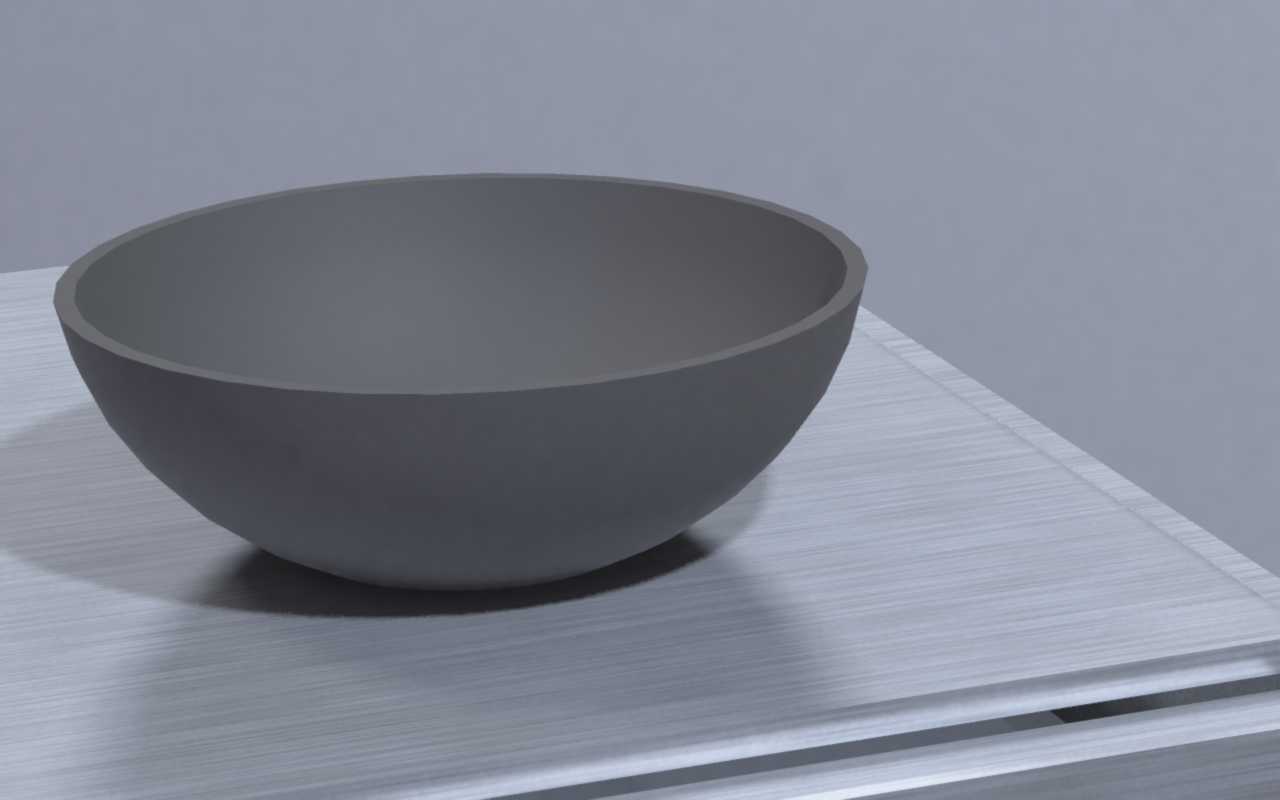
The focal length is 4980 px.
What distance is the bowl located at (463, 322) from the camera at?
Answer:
Its depth is about 77.7 centimeters.
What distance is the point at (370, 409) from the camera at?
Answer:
Its depth is about 67.1 centimeters.
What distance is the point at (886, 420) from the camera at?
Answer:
Its depth is about 78.5 centimeters.
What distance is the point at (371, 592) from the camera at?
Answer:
Its depth is about 71.3 centimeters.
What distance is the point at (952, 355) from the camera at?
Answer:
Its depth is about 329.2 centimeters.
